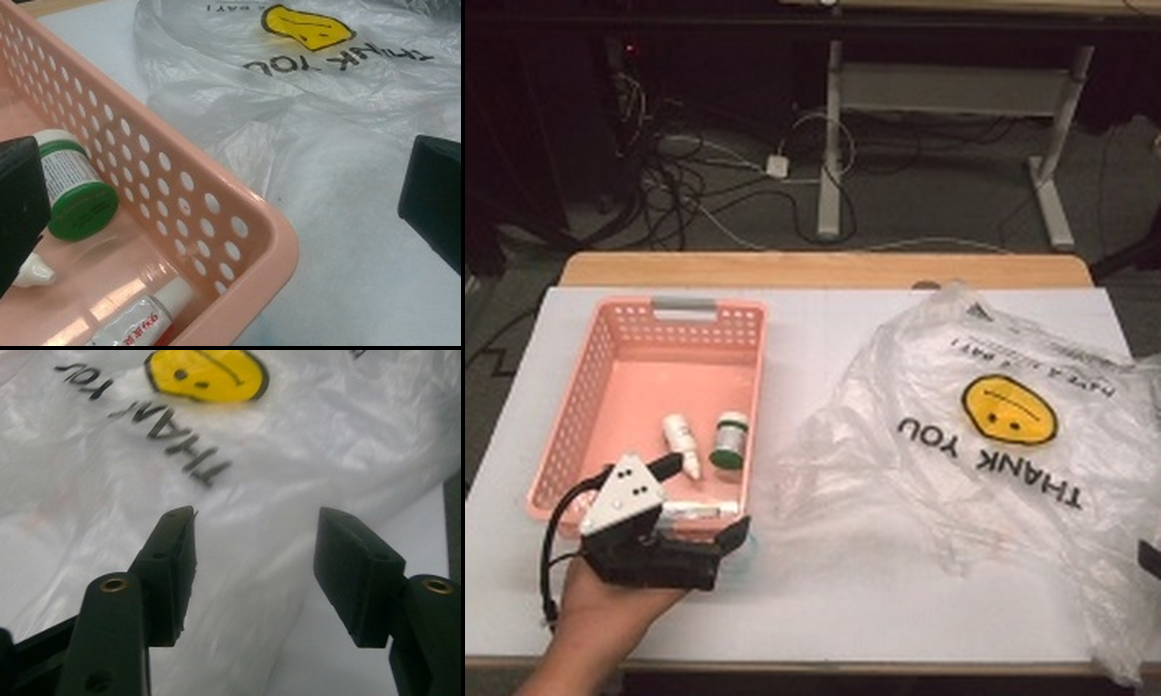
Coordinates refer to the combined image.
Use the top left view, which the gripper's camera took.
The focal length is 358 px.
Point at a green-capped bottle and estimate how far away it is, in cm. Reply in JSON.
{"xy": [74, 195], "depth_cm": 17.9}
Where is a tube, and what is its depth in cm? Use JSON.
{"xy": [130, 335], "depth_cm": 15.2}
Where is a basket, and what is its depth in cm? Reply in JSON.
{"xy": [203, 195], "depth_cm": 14.4}
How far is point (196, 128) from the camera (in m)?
0.279
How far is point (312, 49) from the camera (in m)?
0.385
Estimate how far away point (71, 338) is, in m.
0.166
